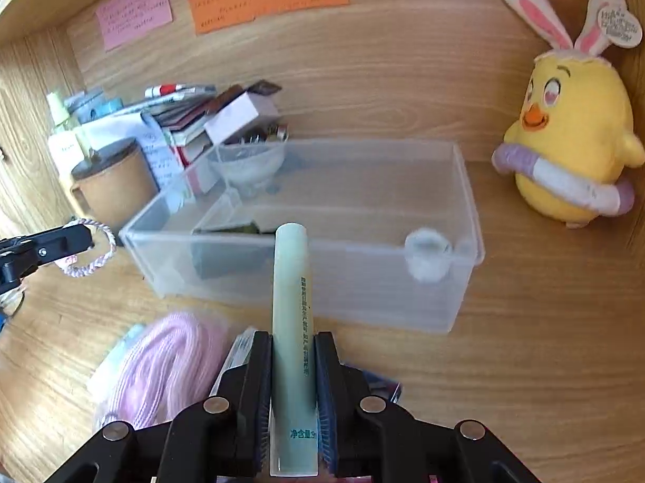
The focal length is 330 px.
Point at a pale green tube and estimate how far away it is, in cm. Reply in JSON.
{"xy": [293, 451], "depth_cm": 9.1}
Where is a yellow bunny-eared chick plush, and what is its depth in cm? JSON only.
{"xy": [551, 121], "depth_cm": 19.6}
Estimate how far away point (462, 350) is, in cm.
19.0
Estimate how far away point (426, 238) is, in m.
0.240
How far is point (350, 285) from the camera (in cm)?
20.1
